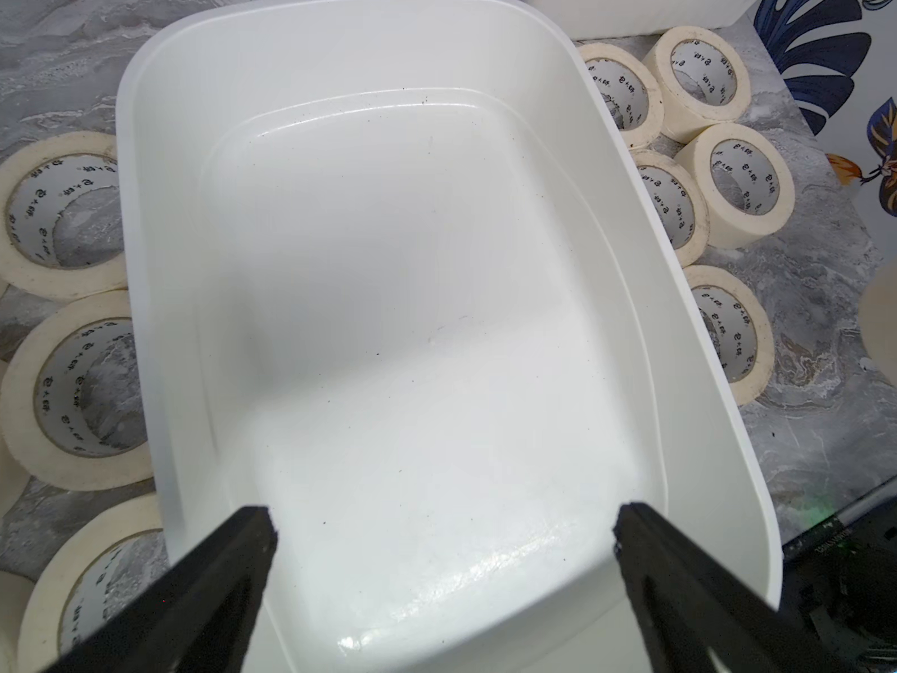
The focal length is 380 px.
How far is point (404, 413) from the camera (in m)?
0.290
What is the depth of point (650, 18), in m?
0.419
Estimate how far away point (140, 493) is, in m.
0.249
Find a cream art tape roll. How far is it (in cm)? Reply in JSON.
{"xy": [65, 167], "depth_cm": 26.4}
